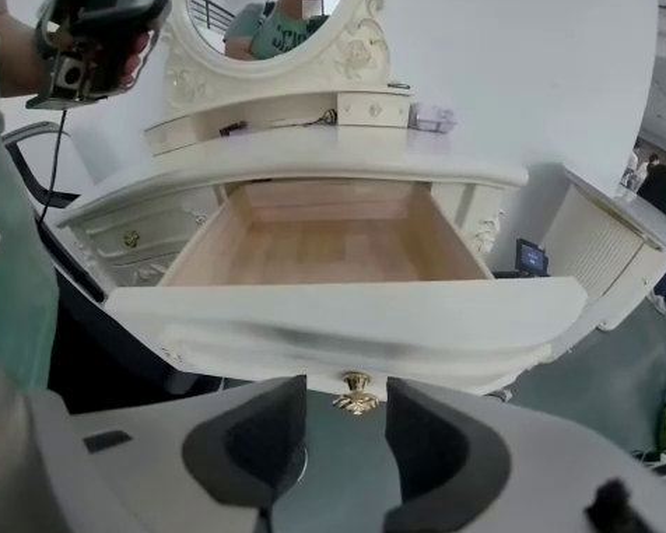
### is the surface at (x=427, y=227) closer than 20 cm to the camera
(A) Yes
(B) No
(B)

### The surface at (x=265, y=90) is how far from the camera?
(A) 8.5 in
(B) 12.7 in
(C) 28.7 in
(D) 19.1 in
(D)

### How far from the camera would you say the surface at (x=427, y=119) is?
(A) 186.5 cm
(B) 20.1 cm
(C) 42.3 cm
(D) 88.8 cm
(C)

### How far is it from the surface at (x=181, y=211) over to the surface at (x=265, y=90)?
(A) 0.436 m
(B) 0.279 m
(A)

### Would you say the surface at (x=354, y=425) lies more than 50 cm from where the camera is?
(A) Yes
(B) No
(A)

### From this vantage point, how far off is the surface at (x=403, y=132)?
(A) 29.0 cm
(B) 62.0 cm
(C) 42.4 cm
(C)

